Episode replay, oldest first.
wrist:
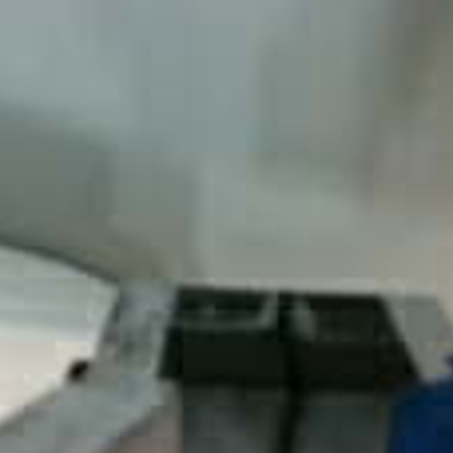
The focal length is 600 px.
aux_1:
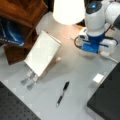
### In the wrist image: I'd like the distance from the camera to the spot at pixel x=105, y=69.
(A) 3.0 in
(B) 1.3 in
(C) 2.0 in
A

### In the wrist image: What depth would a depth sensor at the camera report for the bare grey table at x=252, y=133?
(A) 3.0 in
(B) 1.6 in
A

